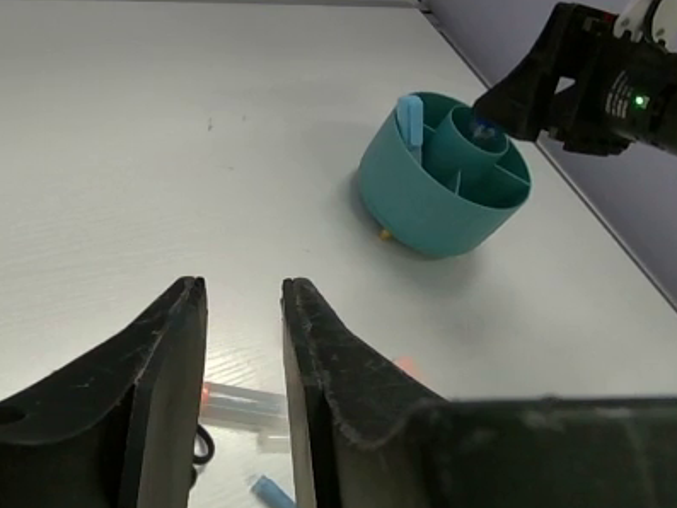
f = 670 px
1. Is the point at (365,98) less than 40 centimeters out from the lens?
no
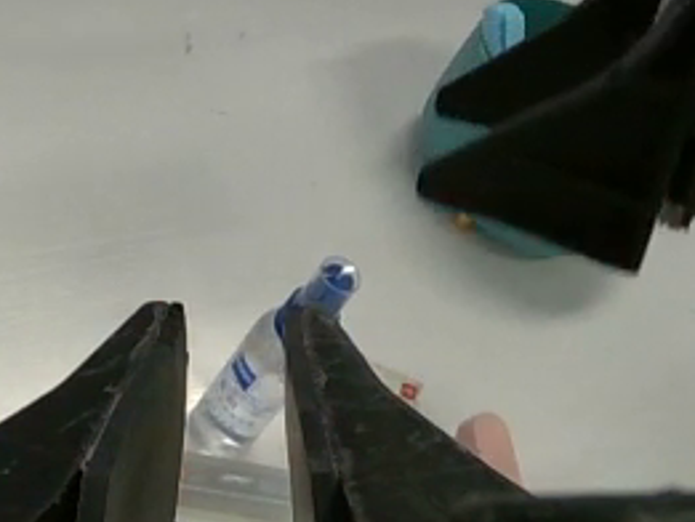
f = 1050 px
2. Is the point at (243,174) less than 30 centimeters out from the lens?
no
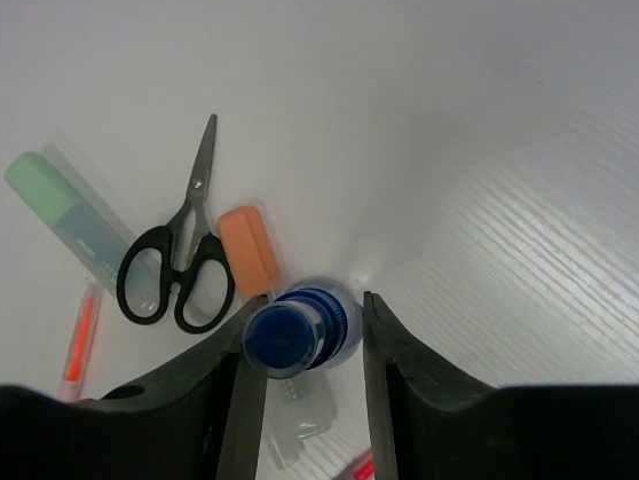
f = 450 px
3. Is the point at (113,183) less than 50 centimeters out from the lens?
yes
